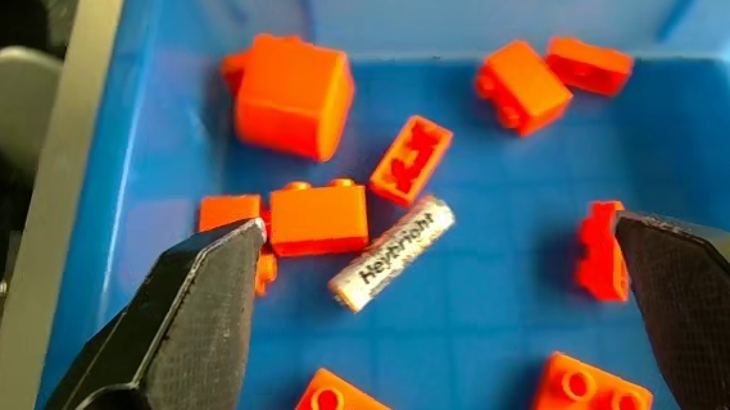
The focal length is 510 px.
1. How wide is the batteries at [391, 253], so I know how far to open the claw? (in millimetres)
13 millimetres
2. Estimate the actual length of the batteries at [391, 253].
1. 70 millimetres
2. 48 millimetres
2
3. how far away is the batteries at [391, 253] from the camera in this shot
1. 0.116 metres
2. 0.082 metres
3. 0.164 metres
3
